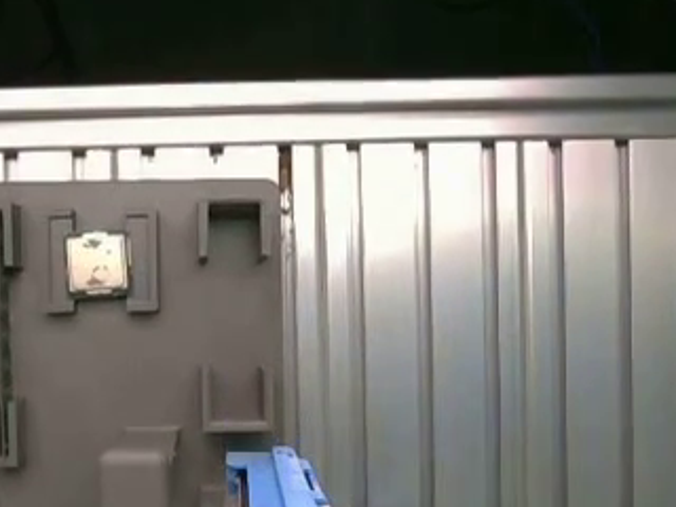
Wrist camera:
**Can you measure pixel x=334, y=28 to pixel x=377, y=292?
a) 95 centimetres b) 171 centimetres c) 308 centimetres d) 53 centimetres**
a

**Out of pixel x=334, y=28 and pixel x=58, y=436, which one is the farther away?
a) pixel x=334, y=28 b) pixel x=58, y=436**
a

**Can you measure pixel x=569, y=134 to pixel x=482, y=47?
a) 55 centimetres b) 93 centimetres c) 261 centimetres d) 155 centimetres**
b

**Could you figure out which of pixel x=569, y=134 and pixel x=482, y=47 is farther away?
a) pixel x=482, y=47 b) pixel x=569, y=134**
a

**Length of the straight line joining pixel x=191, y=444 and pixel x=58, y=436?
a) 16 centimetres b) 8 centimetres c) 34 centimetres**
b

**Along the viewing direction, how far away is pixel x=191, y=444?
a) 182 centimetres b) 73 centimetres c) 115 centimetres d) 47 centimetres**
d

**What's the depth of pixel x=377, y=292 in this frame?
a) 35 centimetres b) 50 centimetres**
b

**What's the camera depth reading for pixel x=1, y=265?
a) 91 centimetres b) 44 centimetres**
b

